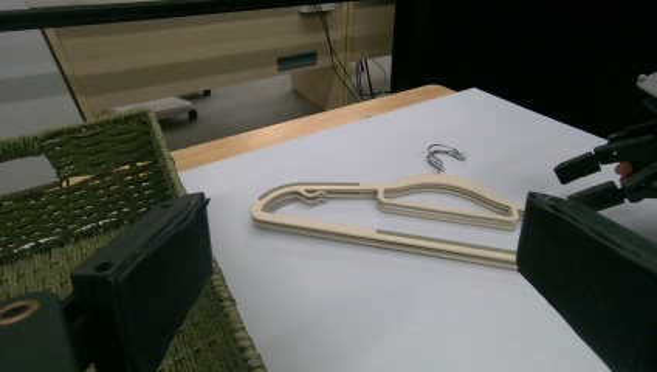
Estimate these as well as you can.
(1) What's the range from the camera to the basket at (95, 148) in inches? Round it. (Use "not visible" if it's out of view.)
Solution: 12 inches.
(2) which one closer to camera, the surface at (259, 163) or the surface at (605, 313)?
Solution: The surface at (605, 313).
